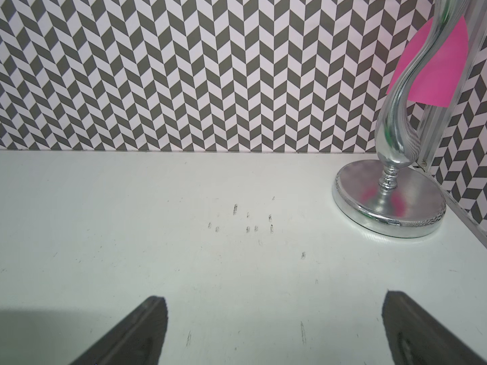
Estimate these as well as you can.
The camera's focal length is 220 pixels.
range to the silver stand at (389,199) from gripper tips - 10.8 in.
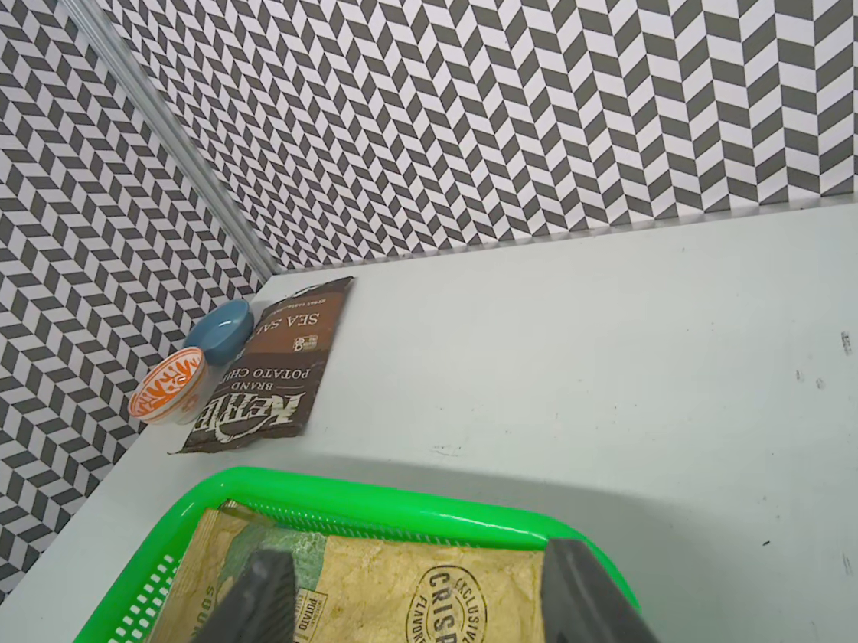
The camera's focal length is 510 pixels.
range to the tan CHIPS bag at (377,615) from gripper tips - 8.4 in.
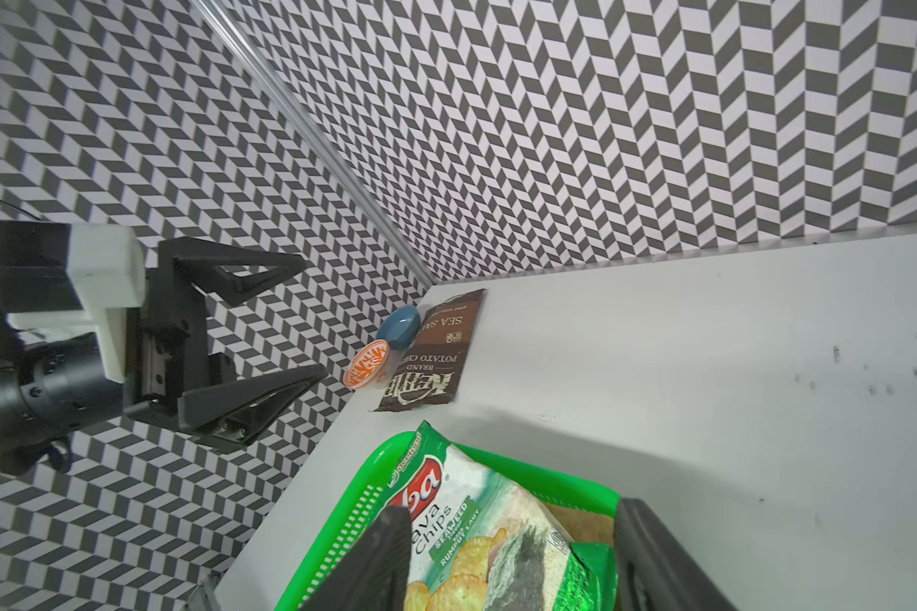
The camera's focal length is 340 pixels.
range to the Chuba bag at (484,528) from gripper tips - 9.3 in.
